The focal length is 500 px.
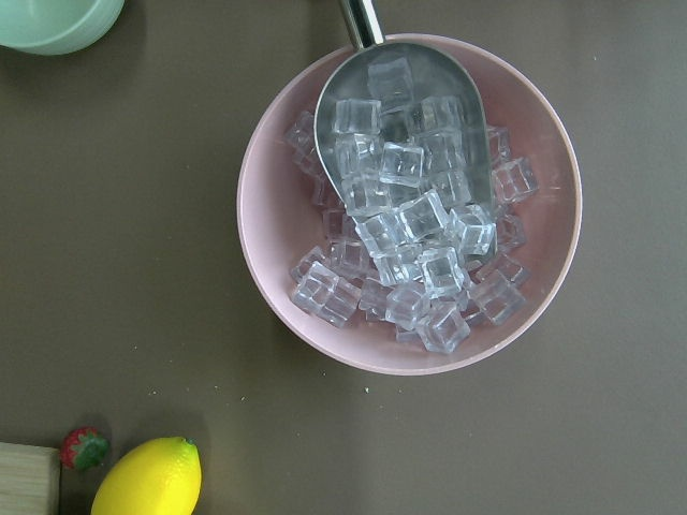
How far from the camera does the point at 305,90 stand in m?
0.306

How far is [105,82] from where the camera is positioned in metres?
0.414

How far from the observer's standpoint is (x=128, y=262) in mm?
407

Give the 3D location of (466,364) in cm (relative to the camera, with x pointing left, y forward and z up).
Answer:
(-6.9, 28.2, -6.2)

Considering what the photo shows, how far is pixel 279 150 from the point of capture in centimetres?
32.5

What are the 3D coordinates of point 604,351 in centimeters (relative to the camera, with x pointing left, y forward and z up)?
(-19.2, 36.6, -7.1)

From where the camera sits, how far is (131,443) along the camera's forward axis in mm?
400

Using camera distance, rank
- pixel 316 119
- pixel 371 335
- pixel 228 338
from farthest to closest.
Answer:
1. pixel 228 338
2. pixel 371 335
3. pixel 316 119

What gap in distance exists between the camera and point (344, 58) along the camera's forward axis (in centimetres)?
29.7

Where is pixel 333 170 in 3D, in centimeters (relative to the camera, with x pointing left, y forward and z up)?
(0.7, 30.3, 5.2)

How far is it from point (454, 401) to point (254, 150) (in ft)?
0.769

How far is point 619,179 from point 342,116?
218mm

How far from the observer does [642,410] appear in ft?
1.187

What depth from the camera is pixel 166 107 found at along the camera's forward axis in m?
0.408

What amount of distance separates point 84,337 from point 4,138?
7.24 inches

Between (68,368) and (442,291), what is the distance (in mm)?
316

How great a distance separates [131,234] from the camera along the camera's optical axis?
407 mm

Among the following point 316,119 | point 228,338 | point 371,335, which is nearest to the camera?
point 316,119

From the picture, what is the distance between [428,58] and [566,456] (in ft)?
0.976

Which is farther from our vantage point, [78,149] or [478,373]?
[78,149]

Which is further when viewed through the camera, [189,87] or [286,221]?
[189,87]

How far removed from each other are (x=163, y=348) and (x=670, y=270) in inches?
15.43
